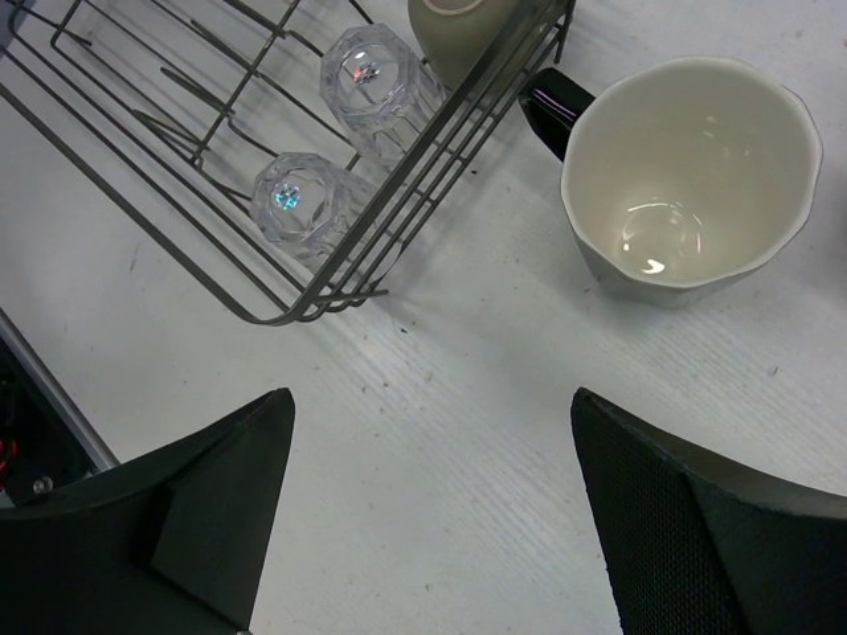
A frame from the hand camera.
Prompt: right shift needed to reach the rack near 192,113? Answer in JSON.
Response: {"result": false}

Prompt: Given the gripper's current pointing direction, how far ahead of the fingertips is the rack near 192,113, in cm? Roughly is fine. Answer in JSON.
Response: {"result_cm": 29}

